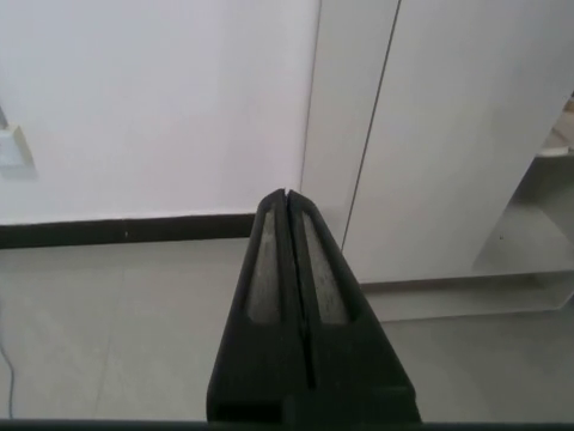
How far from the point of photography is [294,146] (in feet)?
2.337

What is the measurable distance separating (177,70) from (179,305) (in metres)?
0.405

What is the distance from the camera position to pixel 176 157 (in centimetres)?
68.4

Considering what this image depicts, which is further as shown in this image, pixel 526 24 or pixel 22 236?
pixel 22 236

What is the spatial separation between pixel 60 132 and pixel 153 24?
0.239 meters

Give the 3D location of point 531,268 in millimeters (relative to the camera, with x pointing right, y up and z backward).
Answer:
(407, -89, -678)

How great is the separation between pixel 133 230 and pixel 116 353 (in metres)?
0.240

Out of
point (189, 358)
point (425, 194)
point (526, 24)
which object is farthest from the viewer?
point (189, 358)

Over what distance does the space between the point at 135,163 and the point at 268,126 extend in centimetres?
24.5

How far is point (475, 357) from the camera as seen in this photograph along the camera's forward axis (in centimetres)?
69.3

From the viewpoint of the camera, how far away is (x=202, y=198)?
74.9cm

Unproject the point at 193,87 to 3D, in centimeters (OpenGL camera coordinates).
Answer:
(-15.1, 20.4, -61.3)

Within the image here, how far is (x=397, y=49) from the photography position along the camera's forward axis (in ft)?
1.228

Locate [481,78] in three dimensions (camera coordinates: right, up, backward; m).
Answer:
(0.198, 0.140, -0.414)

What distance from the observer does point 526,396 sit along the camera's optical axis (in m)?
0.656

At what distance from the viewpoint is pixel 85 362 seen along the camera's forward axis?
61.0cm

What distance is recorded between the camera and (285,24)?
1.911ft

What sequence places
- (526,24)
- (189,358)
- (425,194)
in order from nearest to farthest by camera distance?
1. (526,24)
2. (425,194)
3. (189,358)

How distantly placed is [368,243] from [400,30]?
28.0 centimetres

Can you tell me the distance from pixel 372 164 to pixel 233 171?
1.095ft

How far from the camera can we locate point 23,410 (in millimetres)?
552

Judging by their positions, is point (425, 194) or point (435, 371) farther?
point (435, 371)
